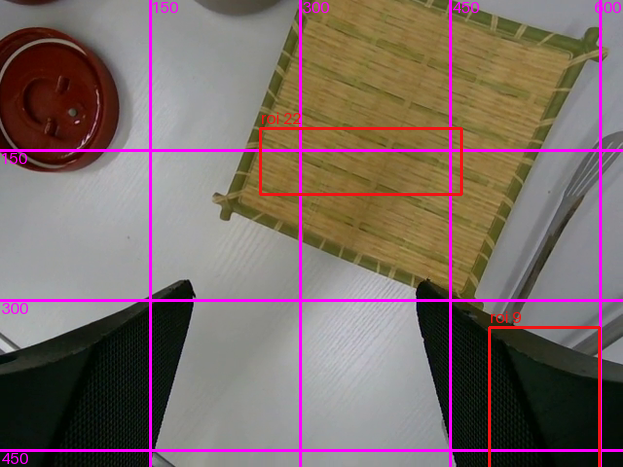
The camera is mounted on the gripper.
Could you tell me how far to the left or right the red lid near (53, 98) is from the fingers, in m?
Left: 0.218 m
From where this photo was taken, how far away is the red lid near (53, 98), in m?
Approx. 0.326 m
